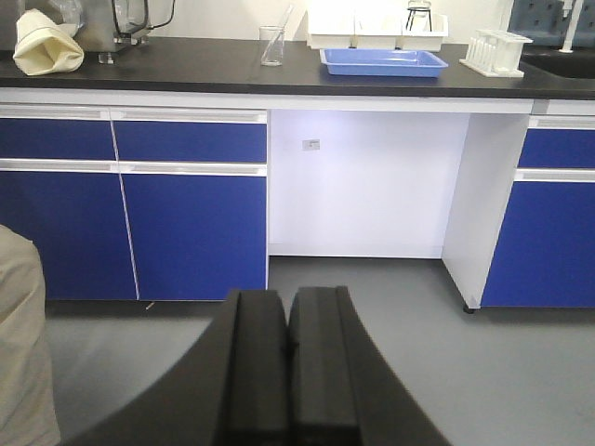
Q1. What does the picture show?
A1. It shows a lab-style bench with a black top and blue cabinets, seen from behind a dark gripper.

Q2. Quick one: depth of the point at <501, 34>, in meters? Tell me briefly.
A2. The z-distance from the camera to the point at <501, 34> is 1.23 m.

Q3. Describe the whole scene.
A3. A long bench with a black countertop and blue cabinet fronts runs across the room, with an open white knee space in the middle. On top are a blue tray, a clear beaker-like container, white rack-like items and some beige cloth or bag-like material. A dark gripper reaches in from the bottom over a plain grey floor.

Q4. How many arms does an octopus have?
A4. Eight arms.

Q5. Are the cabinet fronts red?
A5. No, they're blue.

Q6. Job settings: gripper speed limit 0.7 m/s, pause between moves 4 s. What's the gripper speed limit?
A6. The gripper speed limit is 0.7 m/s.

